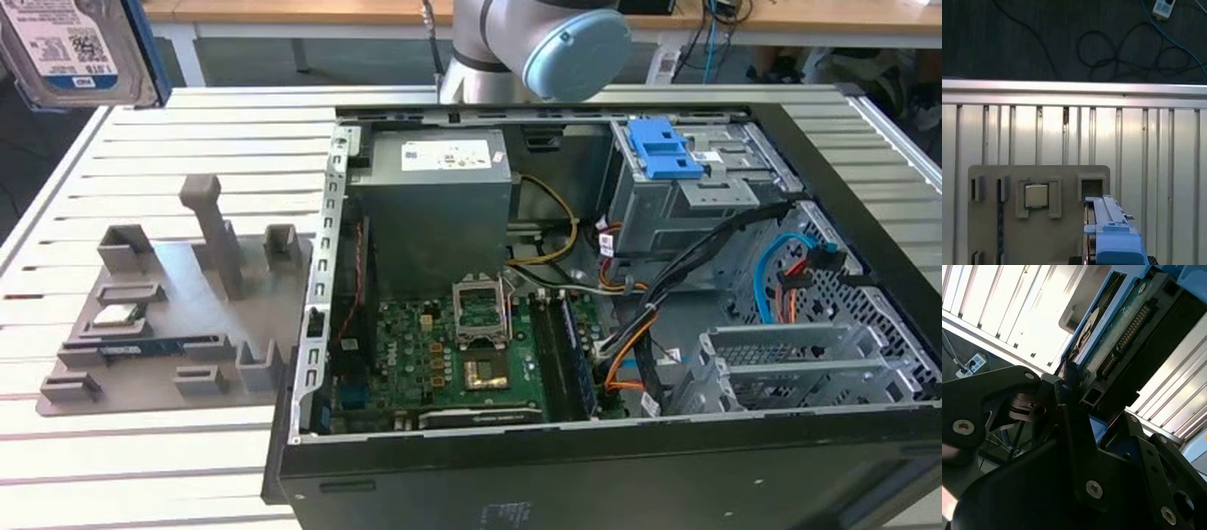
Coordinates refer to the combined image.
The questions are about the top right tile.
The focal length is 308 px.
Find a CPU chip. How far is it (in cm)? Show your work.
Location: (1036, 197)
Opposite edges: (1036, 183), (1036, 208)
Span in the image = 208 - 183 = 25 px
Real span ≈ 3.4 cm
Distance = focal length · real span / span in the image = 308 · 3.4 / 25 = 41.9 cm
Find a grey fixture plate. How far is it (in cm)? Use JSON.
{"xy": [1044, 244], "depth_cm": 44.8}
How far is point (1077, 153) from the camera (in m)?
0.463
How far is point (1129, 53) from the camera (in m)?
1.323
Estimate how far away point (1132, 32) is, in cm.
132.5
